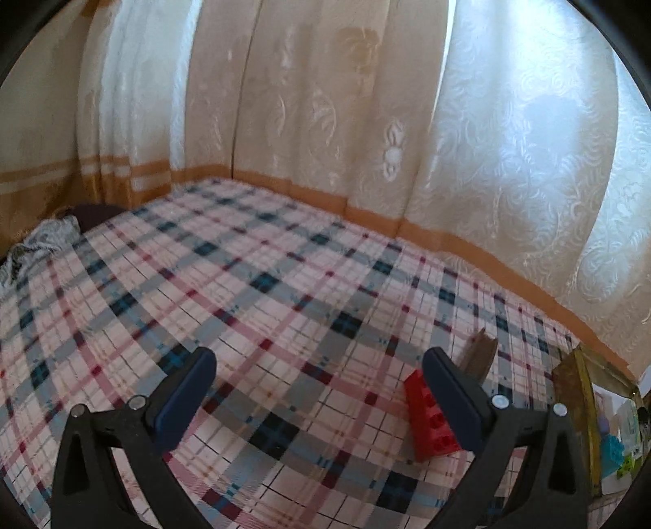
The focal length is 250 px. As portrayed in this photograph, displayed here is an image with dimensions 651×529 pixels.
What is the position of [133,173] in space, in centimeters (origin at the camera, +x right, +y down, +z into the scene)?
(-43.9, -24.8, 43.1)

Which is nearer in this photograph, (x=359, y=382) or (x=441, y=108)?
(x=359, y=382)

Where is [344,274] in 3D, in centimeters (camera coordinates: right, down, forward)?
(2.8, -0.4, 25.8)

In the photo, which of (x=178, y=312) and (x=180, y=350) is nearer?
(x=180, y=350)

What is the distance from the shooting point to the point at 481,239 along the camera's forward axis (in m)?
0.301

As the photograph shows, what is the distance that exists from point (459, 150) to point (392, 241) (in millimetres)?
157

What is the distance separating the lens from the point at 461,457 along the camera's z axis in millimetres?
118

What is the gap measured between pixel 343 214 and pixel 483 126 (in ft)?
0.781

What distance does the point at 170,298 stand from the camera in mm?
185

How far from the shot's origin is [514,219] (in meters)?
0.254

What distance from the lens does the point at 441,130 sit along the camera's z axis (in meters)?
0.226

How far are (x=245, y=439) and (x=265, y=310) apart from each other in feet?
0.345

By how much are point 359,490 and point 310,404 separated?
0.213 feet

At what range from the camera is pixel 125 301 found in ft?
0.554

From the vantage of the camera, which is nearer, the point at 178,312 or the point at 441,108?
the point at 178,312

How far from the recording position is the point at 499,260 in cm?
29.1

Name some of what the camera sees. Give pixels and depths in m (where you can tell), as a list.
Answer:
- red brick (429, 415): 0.125 m
- plaid table (253, 293): 0.211 m
- tray (575, 390)

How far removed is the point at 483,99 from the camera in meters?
0.183
